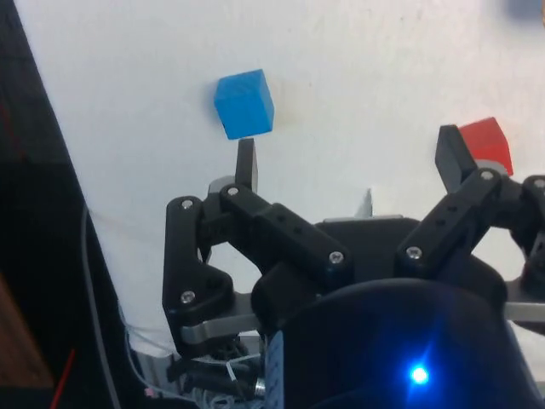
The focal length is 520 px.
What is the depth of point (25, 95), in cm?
145.5
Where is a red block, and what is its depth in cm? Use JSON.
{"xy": [485, 140], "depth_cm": 55.0}
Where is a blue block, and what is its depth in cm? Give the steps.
Pixel: (243, 101)
Opposite edges: (218, 111), (271, 98)
Size in the image = sqrt((271 - 218)^2 + (111 - 98)^2) = 55 px
Real size ≈ 6.0 cm
Depth = focal length * real size / size in the image = 520 * 6.0 / 55 = 56.7 cm
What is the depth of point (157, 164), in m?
0.643
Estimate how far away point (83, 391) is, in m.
1.115
